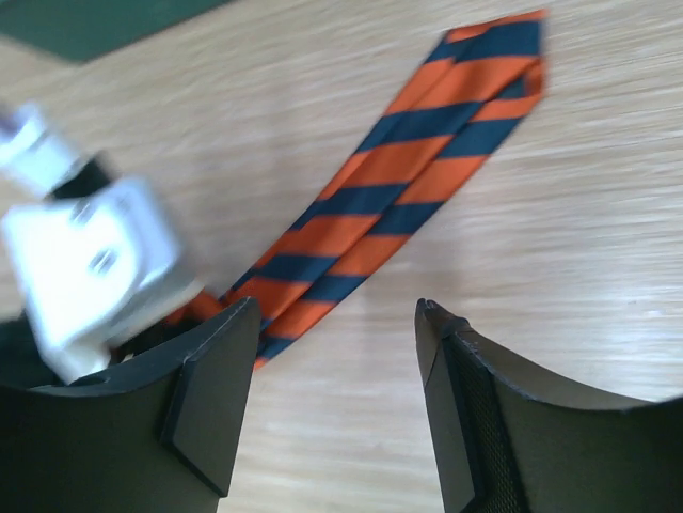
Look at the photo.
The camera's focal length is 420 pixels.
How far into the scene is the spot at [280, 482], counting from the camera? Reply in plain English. 27.1 centimetres or so.
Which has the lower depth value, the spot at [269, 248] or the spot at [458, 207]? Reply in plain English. The closer one is the spot at [458, 207].
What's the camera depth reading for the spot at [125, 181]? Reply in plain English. Close to 13.4 centimetres.
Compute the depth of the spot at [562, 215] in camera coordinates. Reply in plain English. Depth: 21.6 centimetres.
